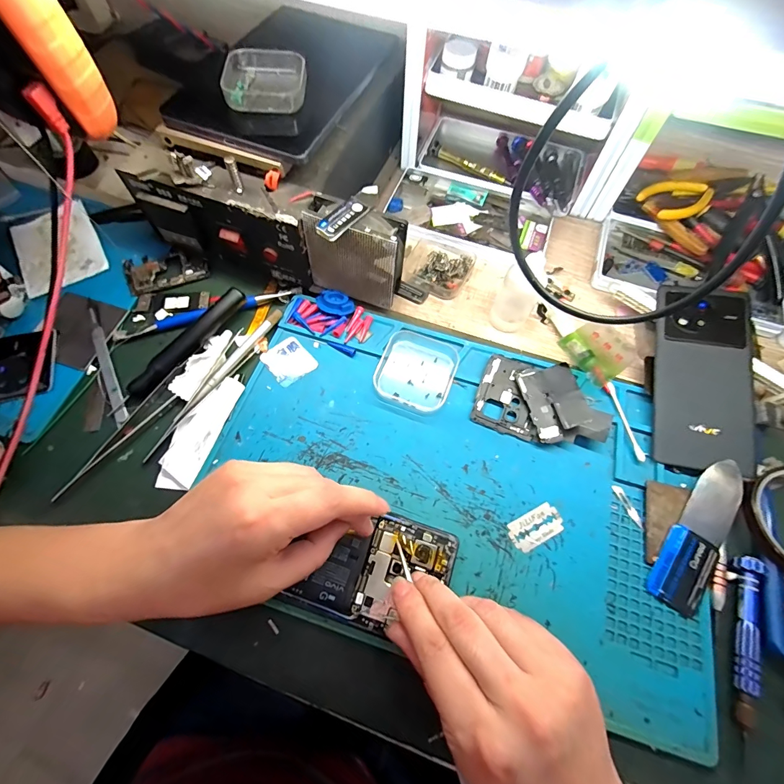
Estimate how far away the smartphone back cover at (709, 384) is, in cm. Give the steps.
Edges: (703, 300), (703, 471)
Physical span parallel to the image plane ~ 14.4 cm
Span in the image = 471 - 300 = 171 px
Focal length ~ 380 px
Depth = focal length * physical span / span in the image = 380 * 14.4 / 171 = 32.0 cm
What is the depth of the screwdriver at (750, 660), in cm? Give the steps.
Edges: (748, 555), (745, 742)
Physical span parallel to the image plane ~ 12.2 cm
Span in the image = sqrt((748 - 745)**2 + (742 - 555)**2) = 187 px
Depth = focal length * physical span / span in the image = 380 * 12.2 / 187 = 24.8 cm
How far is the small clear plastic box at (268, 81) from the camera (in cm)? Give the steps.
Edges: (219, 81), (306, 81)
Physical span parallel to the image plane ~ 7.2 cm
Span in the image = 306 - 219 = 87 px
Depth = focal length * physical span / span in the image = 380 * 7.2 / 87 = 31.4 cm
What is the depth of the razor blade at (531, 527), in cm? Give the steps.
Edges: (511, 542), (559, 514)
Physical span parallel to the image plane ~ 4.1 cm
Span in the image = sqrt((559 - 511)**2 + (542 - 514)**2) = 56 px
Depth = focal length * physical span / span in the image = 380 * 4.1 / 56 = 27.8 cm
